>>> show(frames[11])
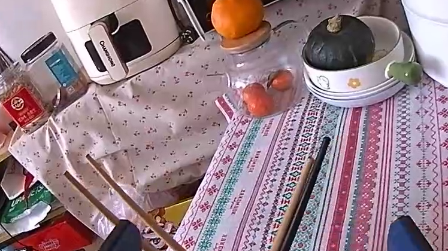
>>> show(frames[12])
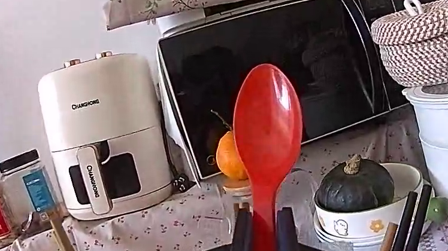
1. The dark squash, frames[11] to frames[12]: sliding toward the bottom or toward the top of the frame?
Toward the bottom.
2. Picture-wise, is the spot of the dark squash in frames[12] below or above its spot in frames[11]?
Below.
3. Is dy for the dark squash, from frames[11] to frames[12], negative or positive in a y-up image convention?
Negative.
